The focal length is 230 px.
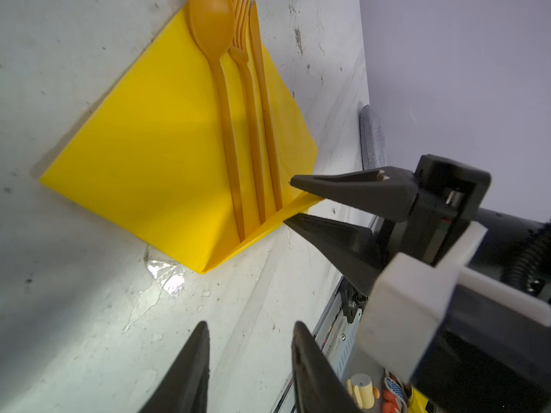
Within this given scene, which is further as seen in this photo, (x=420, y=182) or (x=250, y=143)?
(x=250, y=143)

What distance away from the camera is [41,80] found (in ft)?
0.291

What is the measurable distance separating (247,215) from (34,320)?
137 mm

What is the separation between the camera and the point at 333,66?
0.380m

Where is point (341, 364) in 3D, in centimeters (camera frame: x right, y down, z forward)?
(10.1, 23.1, 37.9)

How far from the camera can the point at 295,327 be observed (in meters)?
0.092

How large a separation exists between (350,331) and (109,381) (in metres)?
0.388

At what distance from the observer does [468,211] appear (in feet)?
0.440

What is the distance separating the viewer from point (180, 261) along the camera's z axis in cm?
14.2

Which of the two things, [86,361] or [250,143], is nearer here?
[86,361]

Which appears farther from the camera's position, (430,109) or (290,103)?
(430,109)

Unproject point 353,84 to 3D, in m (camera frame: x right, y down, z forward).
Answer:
(0.149, -0.223, 0.468)

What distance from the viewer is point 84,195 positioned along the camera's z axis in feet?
0.324

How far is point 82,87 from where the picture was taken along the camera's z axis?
0.101m

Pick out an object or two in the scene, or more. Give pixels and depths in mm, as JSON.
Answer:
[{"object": "paper napkin", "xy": [151, 150], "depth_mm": 126}]

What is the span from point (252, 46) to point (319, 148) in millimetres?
159

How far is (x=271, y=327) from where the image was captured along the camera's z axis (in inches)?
8.85

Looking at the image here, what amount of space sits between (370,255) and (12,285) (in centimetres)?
18.9
